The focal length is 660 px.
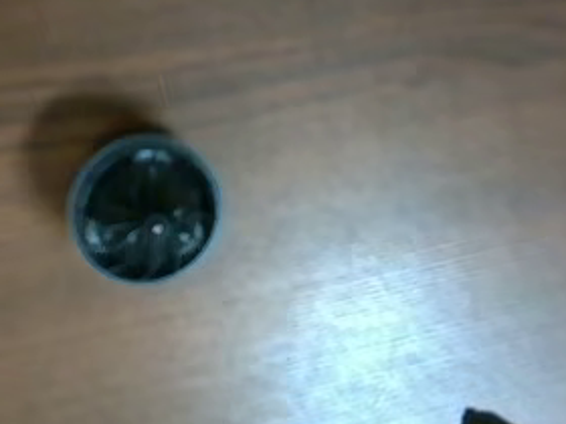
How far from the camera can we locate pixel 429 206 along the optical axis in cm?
28.0

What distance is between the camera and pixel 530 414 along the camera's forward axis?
1.091ft

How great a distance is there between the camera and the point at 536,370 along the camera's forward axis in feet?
1.069

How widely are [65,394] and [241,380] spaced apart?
2.81 inches

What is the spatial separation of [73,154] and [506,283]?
19.3cm

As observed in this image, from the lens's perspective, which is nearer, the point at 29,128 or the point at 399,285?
the point at 29,128

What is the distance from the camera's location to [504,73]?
10.83 inches

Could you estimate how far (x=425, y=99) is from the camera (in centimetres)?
26.5

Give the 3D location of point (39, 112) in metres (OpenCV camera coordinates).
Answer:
(-0.082, -0.034, 0.212)

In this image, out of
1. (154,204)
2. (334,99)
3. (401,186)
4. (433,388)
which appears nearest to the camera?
(154,204)

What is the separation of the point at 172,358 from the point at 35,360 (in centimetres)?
5.4

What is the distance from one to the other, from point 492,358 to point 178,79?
190 millimetres

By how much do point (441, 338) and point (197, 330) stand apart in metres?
0.110

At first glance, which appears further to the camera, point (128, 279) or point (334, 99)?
point (334, 99)

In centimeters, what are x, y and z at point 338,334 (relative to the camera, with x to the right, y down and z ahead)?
(2.1, 5.1, 28.1)

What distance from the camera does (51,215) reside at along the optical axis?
0.730 ft

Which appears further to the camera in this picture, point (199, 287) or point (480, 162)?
point (480, 162)

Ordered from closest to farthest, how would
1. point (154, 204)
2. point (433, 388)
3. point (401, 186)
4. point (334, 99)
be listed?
point (154, 204) → point (334, 99) → point (401, 186) → point (433, 388)

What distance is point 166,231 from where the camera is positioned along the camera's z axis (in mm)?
214

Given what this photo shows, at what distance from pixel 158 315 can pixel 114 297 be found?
0.76 inches

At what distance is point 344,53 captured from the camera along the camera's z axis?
0.813 ft

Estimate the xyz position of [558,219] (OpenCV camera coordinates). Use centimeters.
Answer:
(11.4, 0.3, 30.5)

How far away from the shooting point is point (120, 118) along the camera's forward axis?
0.223m
